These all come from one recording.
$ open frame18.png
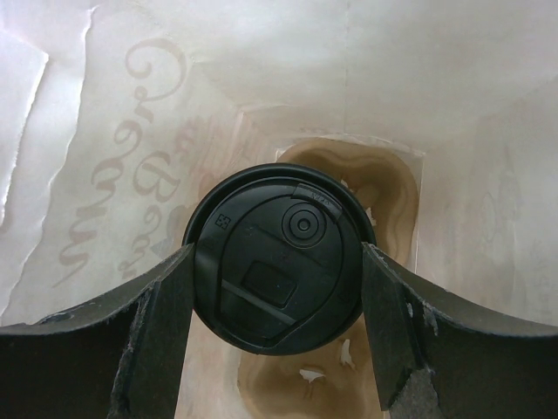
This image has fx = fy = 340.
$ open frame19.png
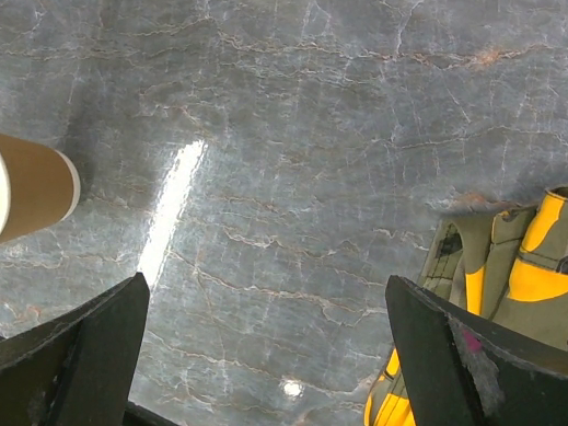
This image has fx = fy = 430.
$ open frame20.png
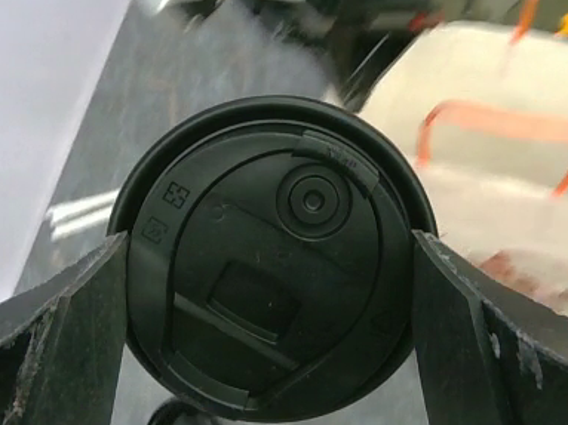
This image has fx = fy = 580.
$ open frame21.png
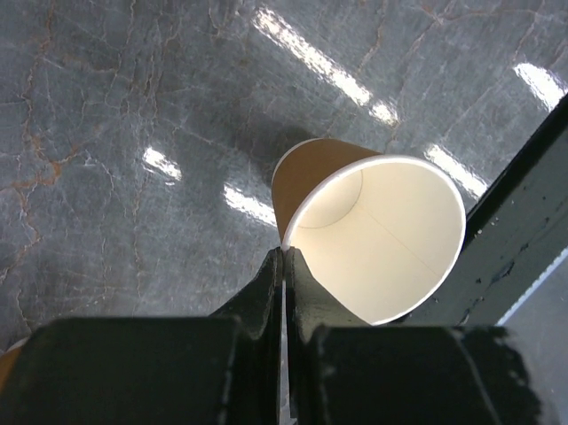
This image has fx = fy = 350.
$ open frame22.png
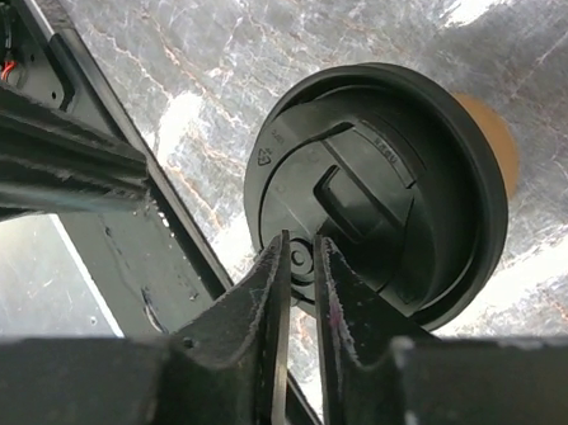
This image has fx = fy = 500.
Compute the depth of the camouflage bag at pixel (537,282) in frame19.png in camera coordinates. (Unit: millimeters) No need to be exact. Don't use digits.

two hundred seventy-two millimetres

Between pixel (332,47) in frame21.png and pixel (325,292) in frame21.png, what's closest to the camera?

pixel (325,292) in frame21.png

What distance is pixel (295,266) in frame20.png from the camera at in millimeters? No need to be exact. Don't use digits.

one hundred forty-four millimetres

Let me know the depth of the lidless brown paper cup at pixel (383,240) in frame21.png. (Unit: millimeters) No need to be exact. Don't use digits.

two hundred three millimetres

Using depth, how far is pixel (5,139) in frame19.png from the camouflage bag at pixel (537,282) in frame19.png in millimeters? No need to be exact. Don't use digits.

three hundred fifty millimetres

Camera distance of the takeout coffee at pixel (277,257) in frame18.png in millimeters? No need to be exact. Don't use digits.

one hundred forty-two millimetres

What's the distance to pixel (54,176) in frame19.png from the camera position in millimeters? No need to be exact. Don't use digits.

three hundred two millimetres

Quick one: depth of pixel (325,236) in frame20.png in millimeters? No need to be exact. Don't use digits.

one hundred forty-three millimetres

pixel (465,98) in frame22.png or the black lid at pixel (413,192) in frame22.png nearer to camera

the black lid at pixel (413,192) in frame22.png

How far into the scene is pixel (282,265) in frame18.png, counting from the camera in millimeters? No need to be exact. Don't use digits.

one hundred forty-two millimetres

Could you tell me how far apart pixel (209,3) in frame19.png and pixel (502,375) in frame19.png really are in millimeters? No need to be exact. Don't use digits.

three hundred thirty-one millimetres

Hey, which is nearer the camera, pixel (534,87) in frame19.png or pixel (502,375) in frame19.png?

pixel (502,375) in frame19.png

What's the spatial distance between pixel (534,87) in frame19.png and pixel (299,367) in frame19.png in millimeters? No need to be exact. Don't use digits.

two hundred seventy-two millimetres

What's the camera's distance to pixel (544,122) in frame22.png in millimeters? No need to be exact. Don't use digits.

two hundred millimetres

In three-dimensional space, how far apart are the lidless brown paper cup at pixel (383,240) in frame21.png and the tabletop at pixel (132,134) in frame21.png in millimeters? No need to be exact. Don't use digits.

one hundred sixty-five millimetres

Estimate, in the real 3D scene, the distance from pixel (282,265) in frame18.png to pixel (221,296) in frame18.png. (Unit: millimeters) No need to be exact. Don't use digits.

twenty-nine millimetres

